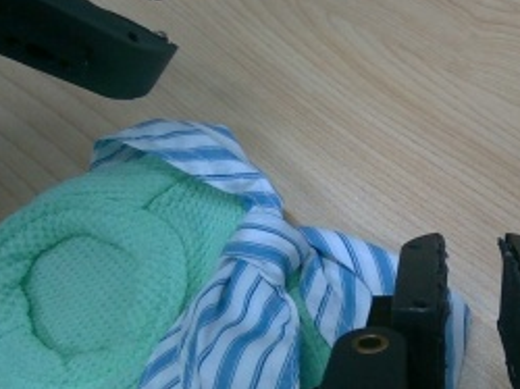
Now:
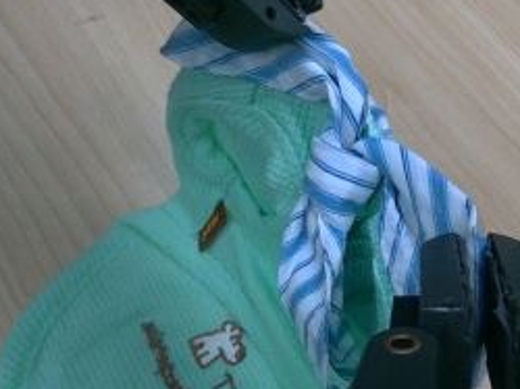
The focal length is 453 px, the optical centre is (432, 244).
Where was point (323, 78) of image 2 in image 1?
moved
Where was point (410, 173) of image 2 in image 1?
moved
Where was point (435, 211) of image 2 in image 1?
moved
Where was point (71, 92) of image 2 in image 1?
hidden
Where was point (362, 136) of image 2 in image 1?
moved
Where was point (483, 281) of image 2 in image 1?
on the gripper
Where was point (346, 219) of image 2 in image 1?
moved
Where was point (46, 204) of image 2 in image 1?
[38, 165]
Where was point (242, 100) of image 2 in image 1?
moved
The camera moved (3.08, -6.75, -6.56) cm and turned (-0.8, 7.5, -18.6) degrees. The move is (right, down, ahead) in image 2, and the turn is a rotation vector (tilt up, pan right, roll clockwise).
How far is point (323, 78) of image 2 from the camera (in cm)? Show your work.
Same point in image 1: it moved, so can't triangulate
Depth ≈ 10.6 cm
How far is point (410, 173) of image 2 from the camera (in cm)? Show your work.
Same point in image 1: it moved, so can't triangulate
Depth ≈ 9.5 cm
